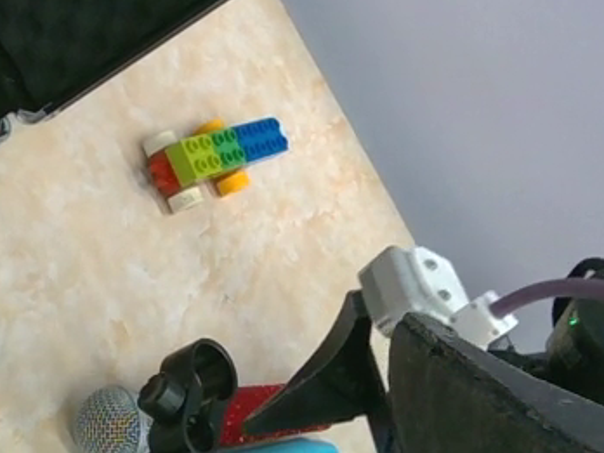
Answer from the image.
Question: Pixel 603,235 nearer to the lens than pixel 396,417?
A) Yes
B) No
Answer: B

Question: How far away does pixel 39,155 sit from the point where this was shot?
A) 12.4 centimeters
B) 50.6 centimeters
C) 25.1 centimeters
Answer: B

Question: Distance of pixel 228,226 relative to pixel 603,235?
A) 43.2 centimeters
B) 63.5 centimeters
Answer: A

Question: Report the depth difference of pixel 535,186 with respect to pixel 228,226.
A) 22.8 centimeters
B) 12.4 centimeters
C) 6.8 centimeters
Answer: A

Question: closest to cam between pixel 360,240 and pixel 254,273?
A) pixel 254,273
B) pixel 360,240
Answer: A

